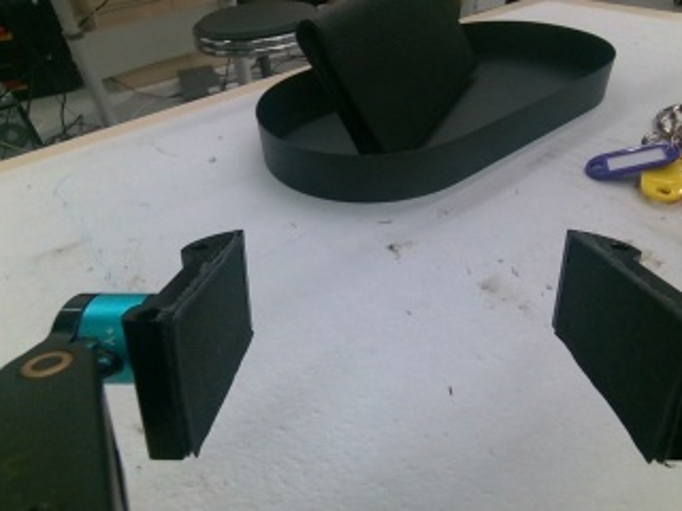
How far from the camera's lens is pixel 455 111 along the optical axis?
342mm

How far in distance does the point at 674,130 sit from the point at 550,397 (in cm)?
20.3

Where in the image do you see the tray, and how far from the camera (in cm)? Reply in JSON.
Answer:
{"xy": [423, 175], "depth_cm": 25.0}

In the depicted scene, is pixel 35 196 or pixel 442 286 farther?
pixel 35 196

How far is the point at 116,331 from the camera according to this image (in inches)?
3.10

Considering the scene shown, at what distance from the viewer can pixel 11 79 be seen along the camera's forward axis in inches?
83.54

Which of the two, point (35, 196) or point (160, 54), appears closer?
point (35, 196)

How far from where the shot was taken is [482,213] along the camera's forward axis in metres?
0.24

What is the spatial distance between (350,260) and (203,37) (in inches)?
39.99

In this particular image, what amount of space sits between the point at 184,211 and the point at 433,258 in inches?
5.70

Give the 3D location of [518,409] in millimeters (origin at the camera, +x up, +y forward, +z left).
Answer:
(-52, 154, -61)

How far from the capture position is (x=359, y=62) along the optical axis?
0.849ft

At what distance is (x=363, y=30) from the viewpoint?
0.26m

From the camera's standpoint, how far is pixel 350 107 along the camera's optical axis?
25.6 cm

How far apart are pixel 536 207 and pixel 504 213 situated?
1.9cm

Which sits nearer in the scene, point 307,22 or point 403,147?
point 307,22

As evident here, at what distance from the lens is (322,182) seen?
25.6 centimetres

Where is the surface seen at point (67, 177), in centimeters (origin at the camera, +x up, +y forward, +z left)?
(5.2, 31.2, 18.1)
